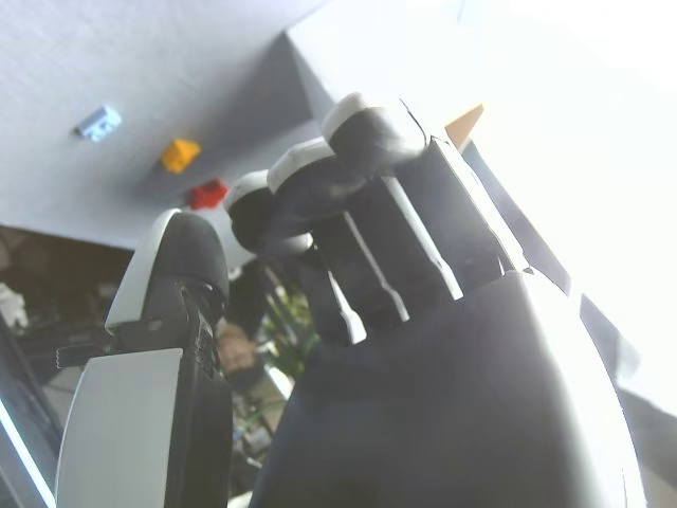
At what distance from the camera does the spot at pixel (436, 42) appear? Roughly is fine. Answer: 35 centimetres.
Which is farther from the spot the photo was taken from, the spot at pixel (59, 95) or the spot at pixel (31, 170)? Answer: The spot at pixel (31, 170).
Say whether the spot at pixel (386, 87) is located less than 54 centimetres from the camera that shot this. (Y/N) Answer: Y.
If you measured straight from the spot at pixel (31, 170) to the spot at pixel (136, 106) with a ruler, what would you get? Roughly is fine. Answer: 11 centimetres.
Along the viewing direction, how far away is the spot at pixel (112, 114)? Roughly is fine. Answer: 30 centimetres.
Find the depth of the spot at pixel (431, 33). Roughly is fine. Answer: 35 centimetres.
In this image, is the spot at pixel (136, 106) over 20 centimetres away from the camera? (Y/N) Answer: Y.
